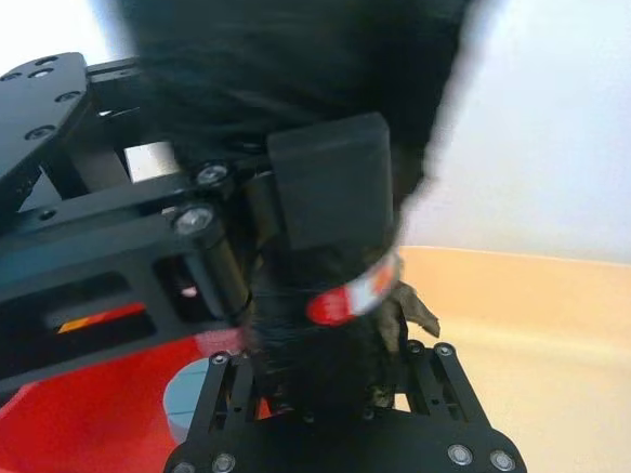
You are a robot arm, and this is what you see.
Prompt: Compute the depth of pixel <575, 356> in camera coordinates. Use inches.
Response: 13.8

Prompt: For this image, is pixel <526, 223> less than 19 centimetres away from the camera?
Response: No

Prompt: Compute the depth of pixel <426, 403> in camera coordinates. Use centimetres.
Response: 12.7

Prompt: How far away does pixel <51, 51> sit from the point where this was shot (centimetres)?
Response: 43.3

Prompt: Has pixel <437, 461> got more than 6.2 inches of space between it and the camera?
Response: No

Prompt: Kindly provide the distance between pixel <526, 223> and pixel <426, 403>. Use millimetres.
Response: 309

